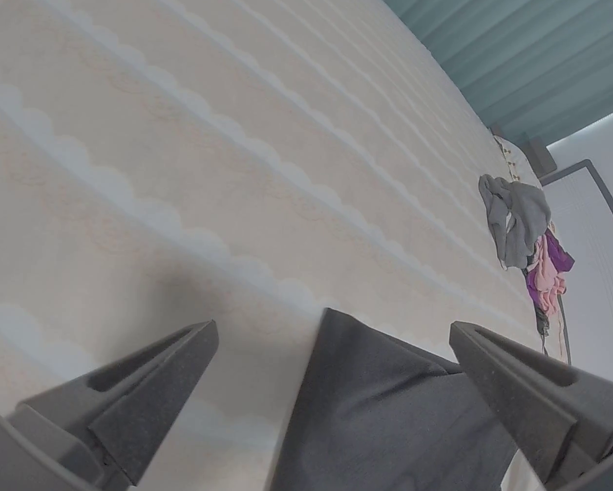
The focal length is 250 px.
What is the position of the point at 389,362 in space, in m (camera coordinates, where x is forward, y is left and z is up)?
(0.163, -0.054, -0.081)

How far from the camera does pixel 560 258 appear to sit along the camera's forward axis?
486mm

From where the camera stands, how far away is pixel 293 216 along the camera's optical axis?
0.545ft

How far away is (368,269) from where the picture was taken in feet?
0.630

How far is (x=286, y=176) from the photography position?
0.171 m

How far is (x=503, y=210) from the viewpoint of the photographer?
1.415 ft

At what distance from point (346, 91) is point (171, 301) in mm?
267

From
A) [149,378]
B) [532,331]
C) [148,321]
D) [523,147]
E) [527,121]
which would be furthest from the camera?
[523,147]

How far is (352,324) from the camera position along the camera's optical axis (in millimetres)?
158

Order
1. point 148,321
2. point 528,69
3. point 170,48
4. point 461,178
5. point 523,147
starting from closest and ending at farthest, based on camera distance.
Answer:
point 148,321, point 170,48, point 461,178, point 528,69, point 523,147

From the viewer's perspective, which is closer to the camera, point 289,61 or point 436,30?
point 289,61

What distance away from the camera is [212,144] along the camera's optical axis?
0.145 meters

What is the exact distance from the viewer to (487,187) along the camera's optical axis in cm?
47.5

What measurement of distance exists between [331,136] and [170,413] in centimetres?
21.7

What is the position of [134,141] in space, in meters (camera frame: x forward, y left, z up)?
(0.117, 0.095, 0.053)

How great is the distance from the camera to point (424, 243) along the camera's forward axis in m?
0.252

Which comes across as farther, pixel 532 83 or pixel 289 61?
pixel 532 83

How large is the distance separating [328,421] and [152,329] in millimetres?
99

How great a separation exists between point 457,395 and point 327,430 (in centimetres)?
16.3

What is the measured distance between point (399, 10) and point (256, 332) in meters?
1.553

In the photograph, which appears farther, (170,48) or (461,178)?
(461,178)

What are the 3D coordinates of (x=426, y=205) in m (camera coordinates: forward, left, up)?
(0.281, -0.144, 0.046)

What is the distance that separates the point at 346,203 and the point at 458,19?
147.4 centimetres
